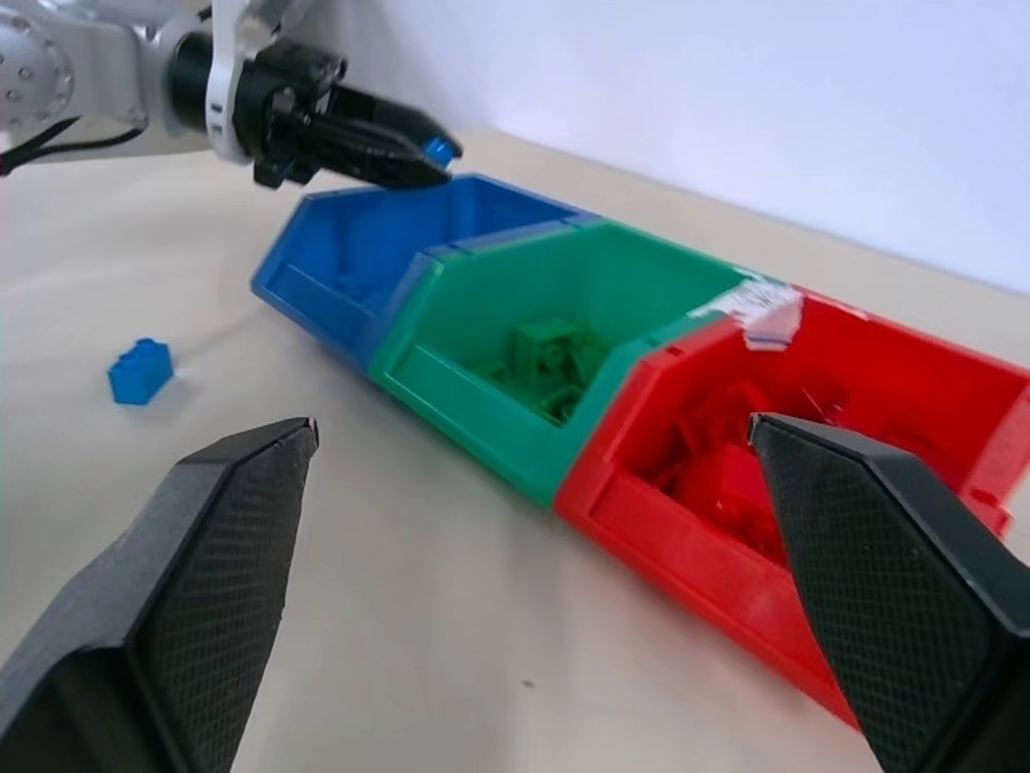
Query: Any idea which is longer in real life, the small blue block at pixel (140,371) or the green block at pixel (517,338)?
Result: the green block
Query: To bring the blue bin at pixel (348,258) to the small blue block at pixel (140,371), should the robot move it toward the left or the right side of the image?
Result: left
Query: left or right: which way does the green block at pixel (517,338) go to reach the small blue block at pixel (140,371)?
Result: left
